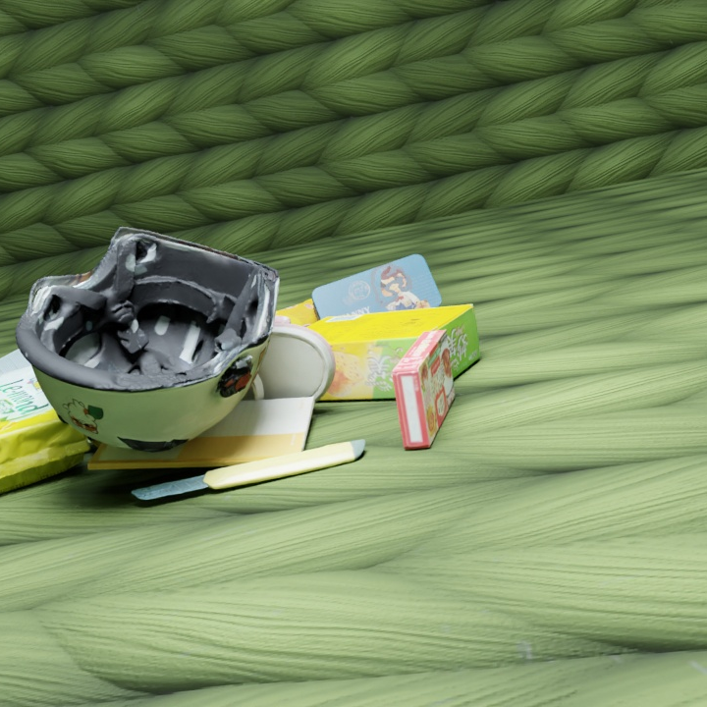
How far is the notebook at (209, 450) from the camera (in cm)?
90.7
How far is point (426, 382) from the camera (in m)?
0.850
